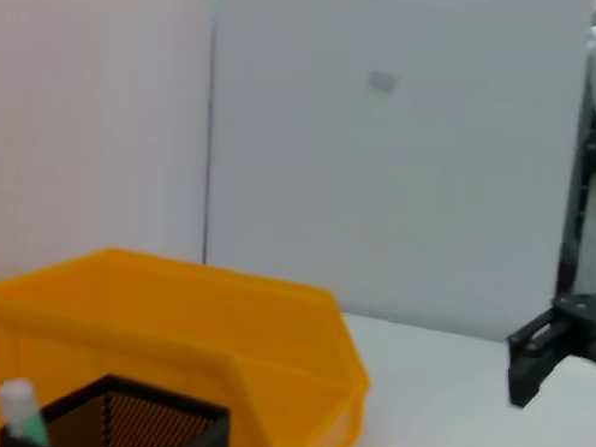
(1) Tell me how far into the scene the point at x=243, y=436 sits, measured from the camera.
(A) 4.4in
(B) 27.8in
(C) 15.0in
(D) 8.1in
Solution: (C)
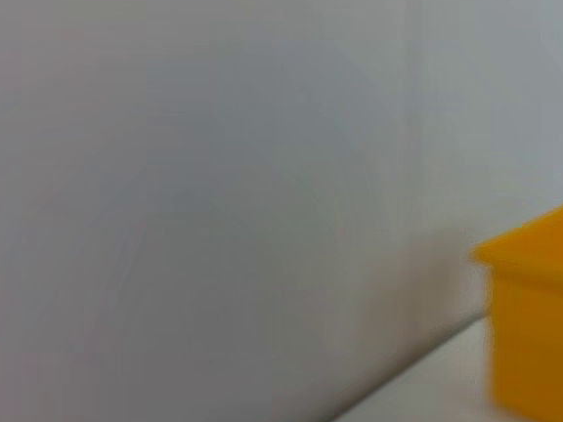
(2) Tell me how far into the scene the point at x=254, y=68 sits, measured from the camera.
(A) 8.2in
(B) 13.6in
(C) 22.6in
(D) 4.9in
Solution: (B)
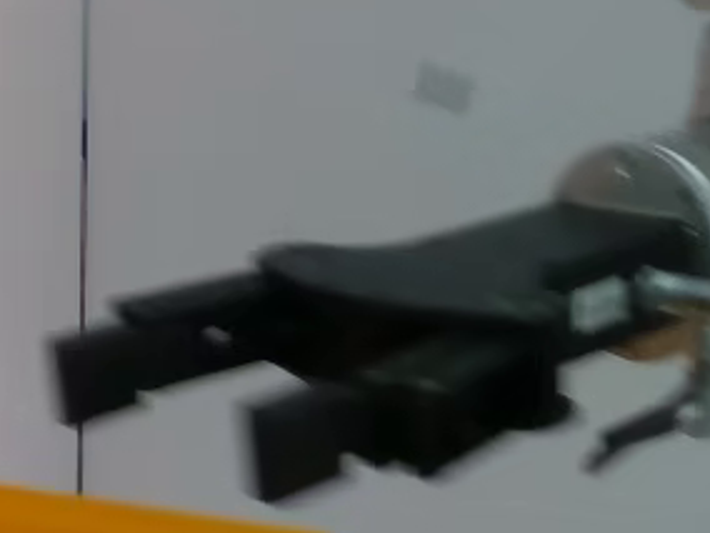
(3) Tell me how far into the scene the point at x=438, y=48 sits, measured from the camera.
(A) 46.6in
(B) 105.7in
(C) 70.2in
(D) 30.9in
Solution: (D)
